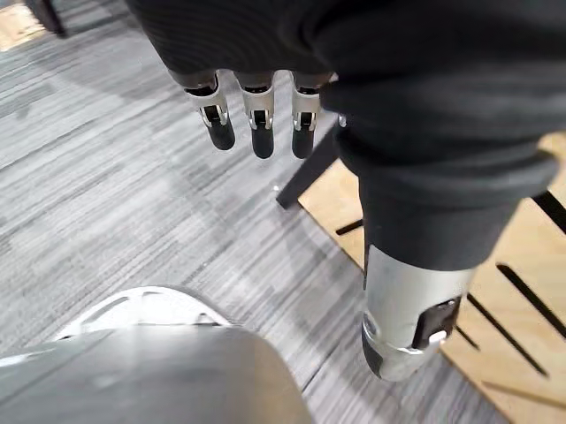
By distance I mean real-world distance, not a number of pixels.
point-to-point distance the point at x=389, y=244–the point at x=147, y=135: 68 cm.
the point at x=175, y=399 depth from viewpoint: 14 cm.
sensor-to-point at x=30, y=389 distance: 14 cm.
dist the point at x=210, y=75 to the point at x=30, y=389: 19 cm.
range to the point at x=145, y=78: 66 cm.
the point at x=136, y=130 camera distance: 62 cm.
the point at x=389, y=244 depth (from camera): 7 cm.
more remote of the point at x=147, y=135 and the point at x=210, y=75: The point at x=147, y=135.
